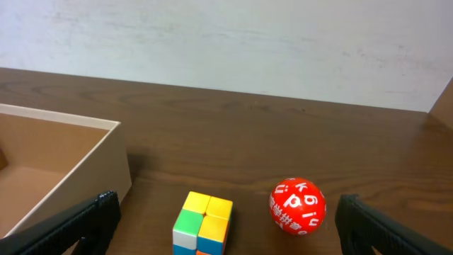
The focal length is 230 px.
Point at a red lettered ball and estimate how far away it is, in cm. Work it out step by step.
Pixel: (298, 206)
Edges: (278, 225), (316, 187)
Size in pixels = √((316 − 278)² + (225 − 187)²) = 54 px
True size ≈ 6.0 cm
Depth = focal length × true size ÷ size in pixels = 230 × 6.0 ÷ 54 = 25.6 cm
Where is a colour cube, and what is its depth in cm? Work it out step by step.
Pixel: (202, 225)
Edges: (176, 221), (227, 231)
Size in pixels = √((227 − 176)² + (231 − 221)²) = 52 px
True size ≈ 4.9 cm
Depth = focal length × true size ÷ size in pixels = 230 × 4.9 ÷ 52 = 21.7 cm
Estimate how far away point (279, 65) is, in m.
0.575
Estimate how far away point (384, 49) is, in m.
0.543
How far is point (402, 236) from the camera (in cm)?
6.1
